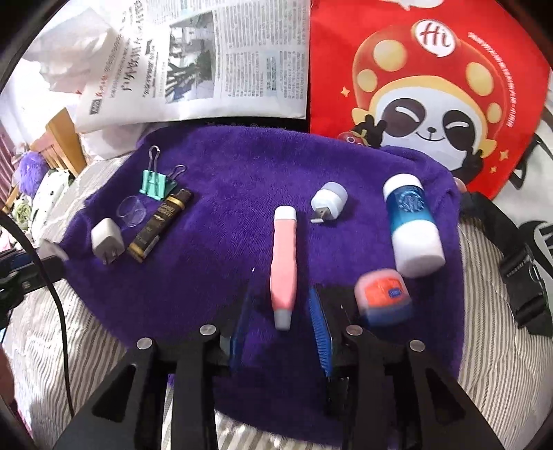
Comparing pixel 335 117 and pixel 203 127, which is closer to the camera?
pixel 335 117

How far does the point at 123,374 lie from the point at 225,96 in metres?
0.228

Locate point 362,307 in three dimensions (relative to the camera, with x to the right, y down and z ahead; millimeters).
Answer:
(47, 42, 113)

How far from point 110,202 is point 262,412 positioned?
0.768 ft

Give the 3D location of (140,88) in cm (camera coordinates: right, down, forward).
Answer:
(-15.9, -16.6, 15.8)

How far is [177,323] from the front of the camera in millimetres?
125

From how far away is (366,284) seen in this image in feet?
0.386

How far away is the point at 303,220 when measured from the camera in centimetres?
16.5

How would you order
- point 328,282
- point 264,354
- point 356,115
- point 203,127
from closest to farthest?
point 264,354, point 328,282, point 356,115, point 203,127

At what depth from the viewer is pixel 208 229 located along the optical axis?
165 millimetres

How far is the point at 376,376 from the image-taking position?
0.170 ft

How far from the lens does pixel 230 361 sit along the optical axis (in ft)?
0.212

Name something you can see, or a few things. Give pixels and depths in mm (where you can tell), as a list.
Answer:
- white USB light (328,200): 150 mm
- blue-and-white bottle (413,227): 120 mm
- orange-topped small jar (384,294): 110 mm
- pink pen-like stick (284,256): 136 mm
- black strap (518,283)

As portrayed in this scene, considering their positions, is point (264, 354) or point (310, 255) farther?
point (310, 255)

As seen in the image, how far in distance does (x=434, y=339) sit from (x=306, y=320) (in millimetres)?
85

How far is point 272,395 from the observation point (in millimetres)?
98

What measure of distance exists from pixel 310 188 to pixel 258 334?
125 millimetres

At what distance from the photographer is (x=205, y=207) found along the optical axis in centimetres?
17.9
